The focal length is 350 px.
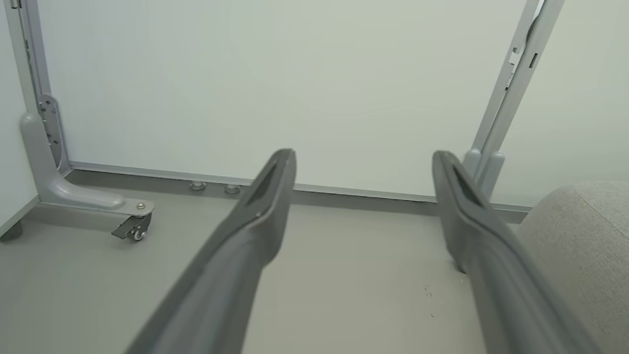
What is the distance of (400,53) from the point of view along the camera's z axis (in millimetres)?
694

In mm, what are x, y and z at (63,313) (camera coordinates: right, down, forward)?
(-413, 225, 622)

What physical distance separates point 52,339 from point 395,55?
777mm

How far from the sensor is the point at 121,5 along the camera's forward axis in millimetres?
637

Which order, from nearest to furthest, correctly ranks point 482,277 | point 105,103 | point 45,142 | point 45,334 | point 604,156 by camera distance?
1. point 482,277
2. point 45,334
3. point 45,142
4. point 105,103
5. point 604,156

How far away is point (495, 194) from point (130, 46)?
92.4 centimetres

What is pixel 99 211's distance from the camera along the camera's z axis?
29.04 inches

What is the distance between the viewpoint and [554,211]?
1.820ft

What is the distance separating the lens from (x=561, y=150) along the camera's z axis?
825 millimetres

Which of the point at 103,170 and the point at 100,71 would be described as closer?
the point at 100,71

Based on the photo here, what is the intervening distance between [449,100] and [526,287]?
76.8cm

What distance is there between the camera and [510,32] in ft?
2.200

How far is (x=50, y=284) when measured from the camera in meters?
0.660

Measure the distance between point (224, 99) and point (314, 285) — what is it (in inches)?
16.88

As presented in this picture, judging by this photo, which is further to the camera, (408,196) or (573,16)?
(408,196)

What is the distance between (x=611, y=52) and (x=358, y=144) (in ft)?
2.053

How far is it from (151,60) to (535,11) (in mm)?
801

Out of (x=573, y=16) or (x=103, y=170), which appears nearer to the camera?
(x=573, y=16)

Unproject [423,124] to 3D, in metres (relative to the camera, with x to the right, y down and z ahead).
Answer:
(0.259, -0.123, 0.784)

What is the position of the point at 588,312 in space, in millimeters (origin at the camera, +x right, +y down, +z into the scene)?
(386, 194, 454)

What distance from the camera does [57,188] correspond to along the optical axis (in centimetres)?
70.4

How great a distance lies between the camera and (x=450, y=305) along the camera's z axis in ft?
2.341

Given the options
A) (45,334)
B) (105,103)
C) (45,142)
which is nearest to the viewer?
(45,334)
